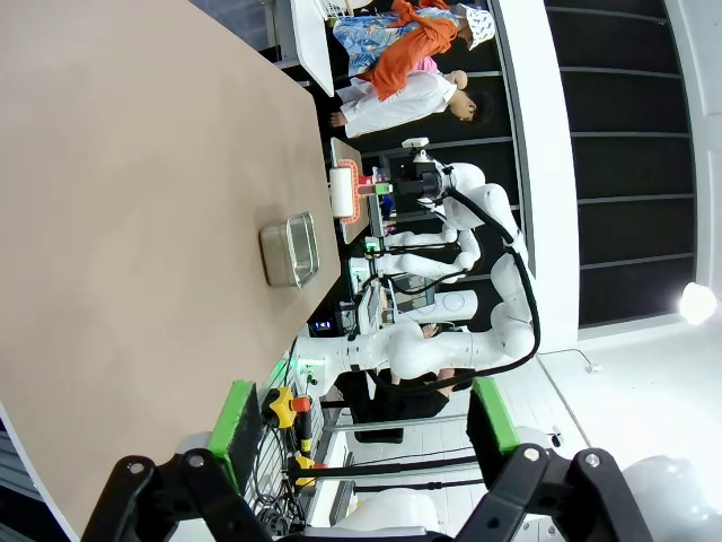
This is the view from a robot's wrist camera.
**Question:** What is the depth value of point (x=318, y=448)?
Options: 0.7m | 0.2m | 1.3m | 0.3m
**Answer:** 1.3m

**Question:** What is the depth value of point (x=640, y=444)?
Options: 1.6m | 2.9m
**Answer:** 2.9m

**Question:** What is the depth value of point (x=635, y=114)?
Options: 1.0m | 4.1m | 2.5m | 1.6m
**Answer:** 4.1m

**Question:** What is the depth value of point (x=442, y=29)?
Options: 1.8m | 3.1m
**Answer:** 1.8m

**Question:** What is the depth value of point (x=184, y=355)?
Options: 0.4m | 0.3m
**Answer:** 0.4m

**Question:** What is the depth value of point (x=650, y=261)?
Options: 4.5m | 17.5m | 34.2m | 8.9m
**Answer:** 4.5m

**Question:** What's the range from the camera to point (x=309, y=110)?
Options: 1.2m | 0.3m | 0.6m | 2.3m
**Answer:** 1.2m

